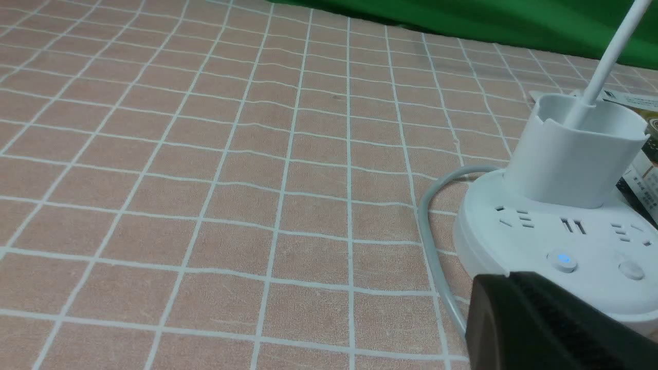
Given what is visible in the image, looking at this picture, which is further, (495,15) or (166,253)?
(495,15)

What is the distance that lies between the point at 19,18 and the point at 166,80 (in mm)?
230

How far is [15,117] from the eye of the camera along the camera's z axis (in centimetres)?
37.6

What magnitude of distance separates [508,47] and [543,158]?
40.7cm

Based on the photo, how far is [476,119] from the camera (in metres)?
0.47

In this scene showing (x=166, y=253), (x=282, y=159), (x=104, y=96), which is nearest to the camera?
(x=166, y=253)

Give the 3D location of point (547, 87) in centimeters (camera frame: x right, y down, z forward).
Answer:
(25.5, -12.2, 55.1)

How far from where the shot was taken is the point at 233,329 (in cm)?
24.7

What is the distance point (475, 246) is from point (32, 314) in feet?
0.82

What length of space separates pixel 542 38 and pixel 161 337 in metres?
0.62

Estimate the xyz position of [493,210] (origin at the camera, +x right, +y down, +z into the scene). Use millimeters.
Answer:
(104, 13, 299)

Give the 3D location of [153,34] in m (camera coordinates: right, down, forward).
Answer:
(-0.203, -0.179, 0.535)

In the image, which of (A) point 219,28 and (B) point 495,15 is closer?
(A) point 219,28

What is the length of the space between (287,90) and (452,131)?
0.17 m

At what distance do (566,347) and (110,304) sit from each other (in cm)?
23.2

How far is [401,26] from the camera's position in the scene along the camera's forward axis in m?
0.66

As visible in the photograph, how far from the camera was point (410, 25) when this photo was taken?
65.1cm

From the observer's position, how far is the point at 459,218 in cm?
31.3

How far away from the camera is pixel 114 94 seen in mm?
423

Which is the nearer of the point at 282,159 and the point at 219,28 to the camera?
the point at 282,159

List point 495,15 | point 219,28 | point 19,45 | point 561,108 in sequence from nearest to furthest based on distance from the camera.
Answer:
point 561,108 < point 19,45 < point 219,28 < point 495,15

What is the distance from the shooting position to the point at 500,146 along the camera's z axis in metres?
0.43

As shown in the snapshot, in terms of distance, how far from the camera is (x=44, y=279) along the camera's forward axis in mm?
258
